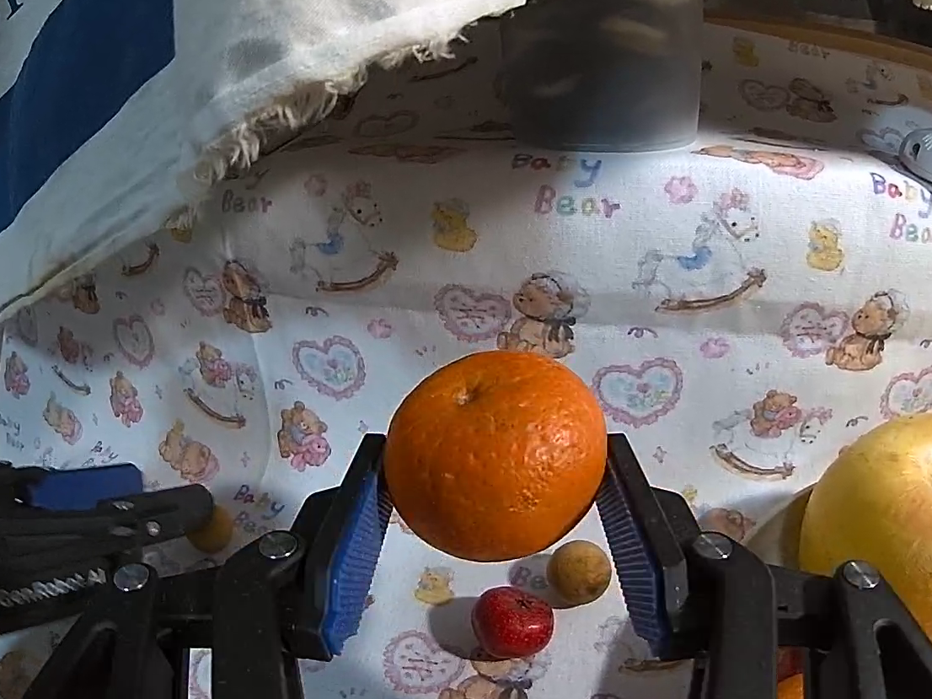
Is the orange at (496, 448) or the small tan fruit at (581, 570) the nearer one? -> The orange
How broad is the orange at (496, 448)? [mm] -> ~44mm
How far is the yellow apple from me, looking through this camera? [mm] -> ~106mm
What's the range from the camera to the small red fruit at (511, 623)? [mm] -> ~143mm
